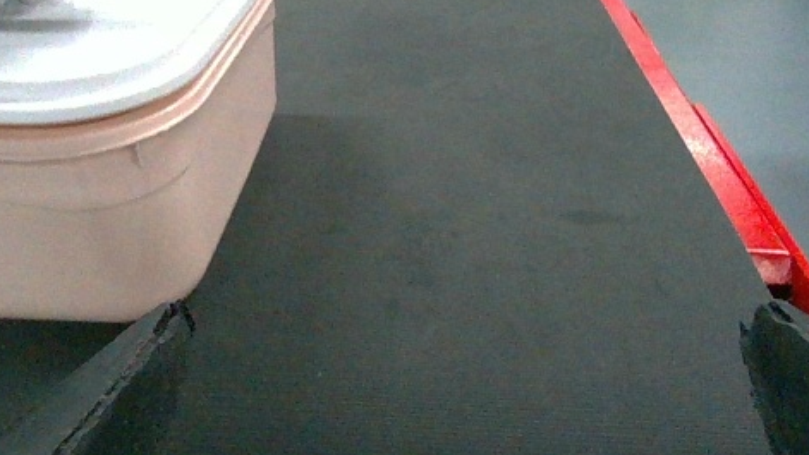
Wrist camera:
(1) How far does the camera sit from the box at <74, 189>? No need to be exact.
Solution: 32 centimetres.
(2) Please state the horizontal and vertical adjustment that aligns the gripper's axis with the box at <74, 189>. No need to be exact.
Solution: 16 centimetres to the left / 10 centimetres down.
